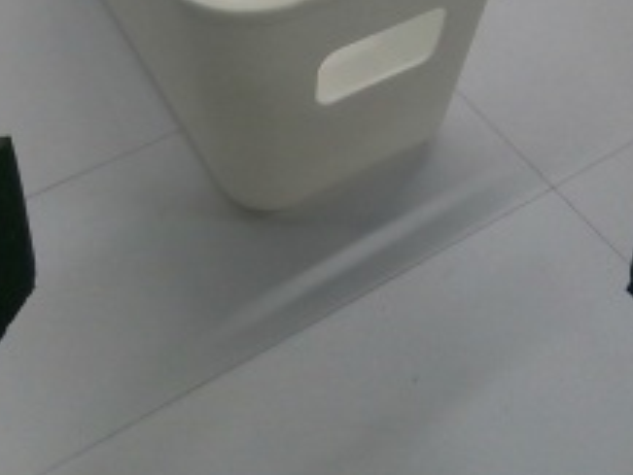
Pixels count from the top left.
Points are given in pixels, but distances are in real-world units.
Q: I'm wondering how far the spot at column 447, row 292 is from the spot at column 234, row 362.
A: approximately 2.8 in
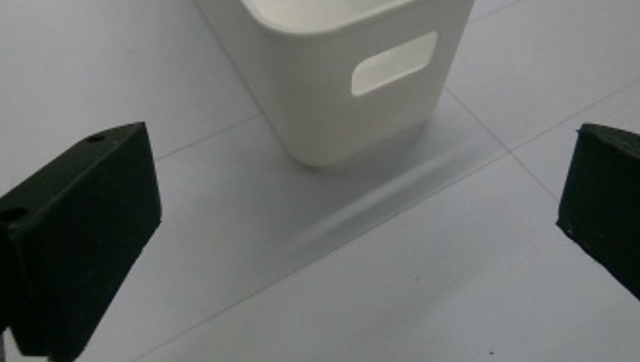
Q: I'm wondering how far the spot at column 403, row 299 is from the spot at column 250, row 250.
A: approximately 2.9 in
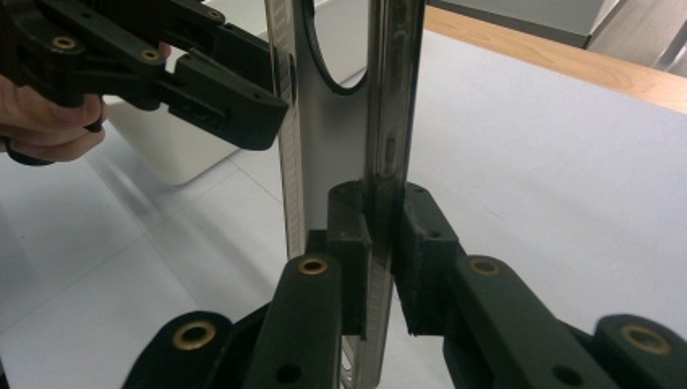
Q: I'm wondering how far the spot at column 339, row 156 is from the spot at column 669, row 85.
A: approximately 17.3 in
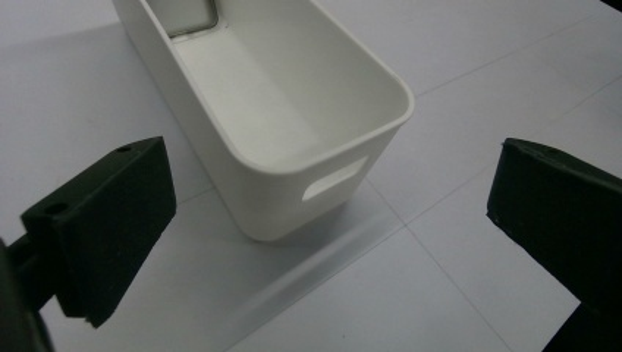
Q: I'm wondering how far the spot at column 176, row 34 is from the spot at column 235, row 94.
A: approximately 3.6 in
